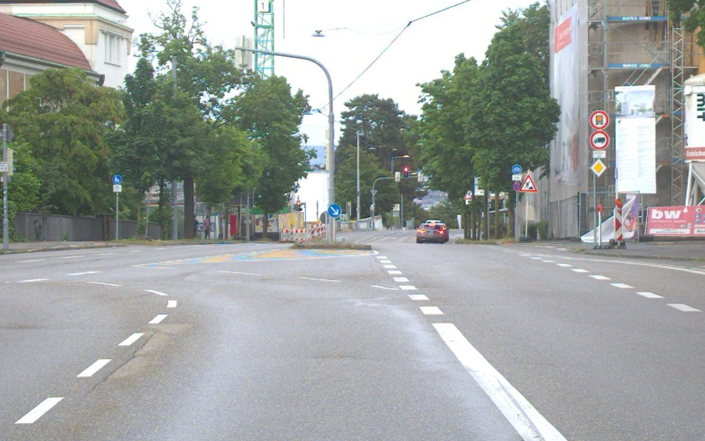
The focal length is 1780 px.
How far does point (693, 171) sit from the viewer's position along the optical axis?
76.2 m

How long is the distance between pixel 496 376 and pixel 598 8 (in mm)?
63468

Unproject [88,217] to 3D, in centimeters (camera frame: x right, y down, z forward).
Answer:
(-1183, -16, 7989)

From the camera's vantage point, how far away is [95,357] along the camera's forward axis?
1638 cm

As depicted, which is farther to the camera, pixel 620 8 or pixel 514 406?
pixel 620 8

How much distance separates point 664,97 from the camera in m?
71.5

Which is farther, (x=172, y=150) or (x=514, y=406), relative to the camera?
(x=172, y=150)

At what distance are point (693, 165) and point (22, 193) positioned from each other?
28455mm

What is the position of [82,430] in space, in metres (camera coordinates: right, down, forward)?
(-1.73, 1.34, 11.45)

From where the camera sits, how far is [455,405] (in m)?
12.8

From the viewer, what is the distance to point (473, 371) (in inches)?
604

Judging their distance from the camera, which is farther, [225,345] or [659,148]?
[659,148]

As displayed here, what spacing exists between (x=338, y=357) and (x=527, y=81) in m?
60.2

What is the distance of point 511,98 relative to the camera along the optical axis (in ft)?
248

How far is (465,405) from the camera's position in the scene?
42.6ft

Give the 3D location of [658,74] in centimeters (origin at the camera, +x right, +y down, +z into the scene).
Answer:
(1315, -620, 7656)

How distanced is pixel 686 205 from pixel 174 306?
50066 mm

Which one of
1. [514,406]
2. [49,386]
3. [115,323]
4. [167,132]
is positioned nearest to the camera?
[514,406]

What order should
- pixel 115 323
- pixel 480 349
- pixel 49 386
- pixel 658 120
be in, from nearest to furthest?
pixel 49 386 → pixel 480 349 → pixel 115 323 → pixel 658 120

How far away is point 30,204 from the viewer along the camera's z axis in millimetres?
65434

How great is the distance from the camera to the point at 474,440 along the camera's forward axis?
11.0 metres

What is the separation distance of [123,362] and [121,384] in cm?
204

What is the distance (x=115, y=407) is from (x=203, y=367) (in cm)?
296
